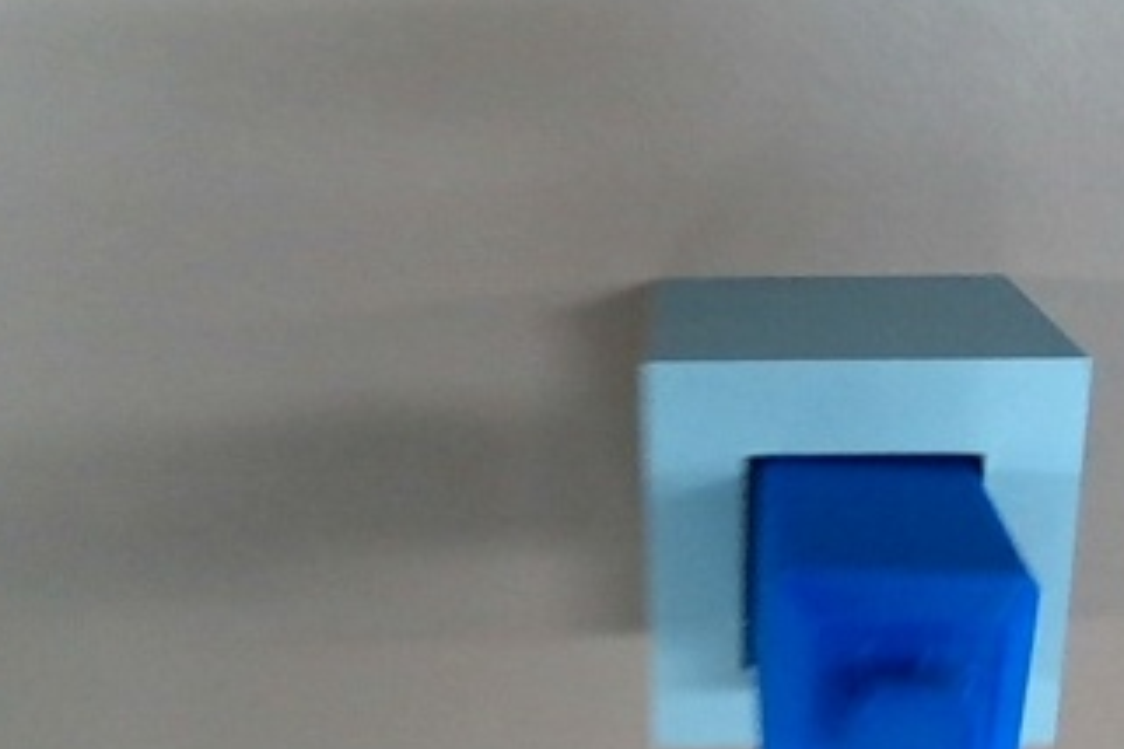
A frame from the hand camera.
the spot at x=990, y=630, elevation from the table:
13.7 cm
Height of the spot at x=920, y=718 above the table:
14.4 cm
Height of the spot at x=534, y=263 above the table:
0.0 cm
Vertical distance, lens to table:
34.3 cm
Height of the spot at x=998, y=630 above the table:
13.7 cm
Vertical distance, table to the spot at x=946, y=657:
13.8 cm
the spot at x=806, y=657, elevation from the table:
13.9 cm
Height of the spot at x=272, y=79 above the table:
0.0 cm
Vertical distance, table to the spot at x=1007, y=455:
7.9 cm
